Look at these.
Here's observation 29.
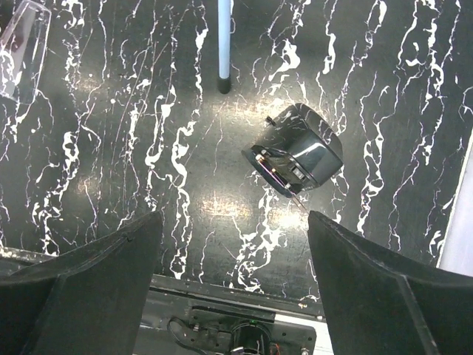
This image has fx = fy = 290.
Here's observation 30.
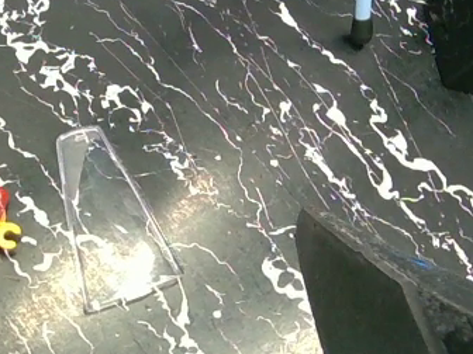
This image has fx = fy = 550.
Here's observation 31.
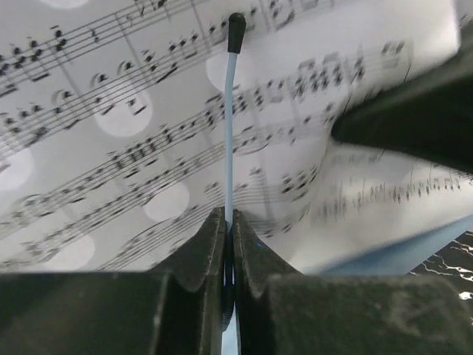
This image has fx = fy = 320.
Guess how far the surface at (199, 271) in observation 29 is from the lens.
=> 45.0 centimeters
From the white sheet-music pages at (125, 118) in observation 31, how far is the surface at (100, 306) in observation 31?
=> 8.9 centimeters
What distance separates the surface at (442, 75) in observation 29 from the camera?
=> 38.3 centimeters
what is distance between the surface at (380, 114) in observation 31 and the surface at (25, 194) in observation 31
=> 13.0 centimeters
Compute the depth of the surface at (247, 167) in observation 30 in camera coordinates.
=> 46.9 centimeters
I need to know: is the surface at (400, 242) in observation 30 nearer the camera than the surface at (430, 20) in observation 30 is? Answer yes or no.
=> Yes
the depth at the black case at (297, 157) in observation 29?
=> 25.7 centimeters
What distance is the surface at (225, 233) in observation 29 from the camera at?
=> 43.8 centimeters
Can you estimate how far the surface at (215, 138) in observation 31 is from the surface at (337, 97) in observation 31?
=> 4.9 centimeters
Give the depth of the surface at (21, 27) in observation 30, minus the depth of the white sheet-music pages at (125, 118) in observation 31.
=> 33.8 centimeters
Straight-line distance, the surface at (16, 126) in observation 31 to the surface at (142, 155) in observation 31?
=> 4.0 centimeters
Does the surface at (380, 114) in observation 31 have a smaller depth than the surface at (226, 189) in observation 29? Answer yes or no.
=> Yes
